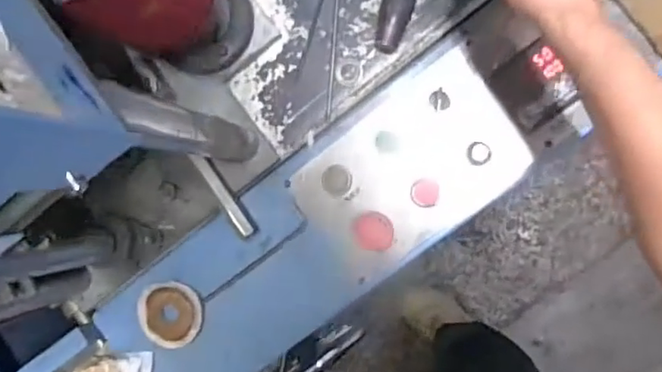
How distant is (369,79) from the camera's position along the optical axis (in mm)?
618

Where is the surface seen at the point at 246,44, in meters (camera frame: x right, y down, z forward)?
(-0.087, -0.144, 0.611)

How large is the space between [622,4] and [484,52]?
13.3 centimetres

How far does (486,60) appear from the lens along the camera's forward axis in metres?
0.621

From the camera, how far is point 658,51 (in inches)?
22.61

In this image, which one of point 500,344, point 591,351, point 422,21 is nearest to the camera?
point 422,21

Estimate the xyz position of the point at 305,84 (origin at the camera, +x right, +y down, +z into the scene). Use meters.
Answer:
(-0.027, -0.106, 0.628)

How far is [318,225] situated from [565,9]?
0.334m

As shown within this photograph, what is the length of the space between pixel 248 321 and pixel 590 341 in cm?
89.9

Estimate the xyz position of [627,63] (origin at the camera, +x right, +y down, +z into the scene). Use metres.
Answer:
(0.185, -0.076, 0.377)

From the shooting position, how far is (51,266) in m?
0.506

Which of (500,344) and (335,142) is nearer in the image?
(335,142)

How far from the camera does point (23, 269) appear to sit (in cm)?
46.3

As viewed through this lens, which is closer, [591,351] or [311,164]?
[311,164]

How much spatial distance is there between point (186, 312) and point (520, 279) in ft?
2.831

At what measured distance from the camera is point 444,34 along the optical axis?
1.999 ft

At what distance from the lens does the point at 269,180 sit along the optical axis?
630mm

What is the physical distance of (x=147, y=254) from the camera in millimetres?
621

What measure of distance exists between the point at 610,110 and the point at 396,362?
40.26 inches

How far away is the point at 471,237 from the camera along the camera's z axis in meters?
1.287

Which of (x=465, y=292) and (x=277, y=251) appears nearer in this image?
(x=277, y=251)

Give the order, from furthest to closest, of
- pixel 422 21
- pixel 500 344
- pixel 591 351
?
1. pixel 591 351
2. pixel 500 344
3. pixel 422 21

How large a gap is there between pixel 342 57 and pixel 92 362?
429 millimetres
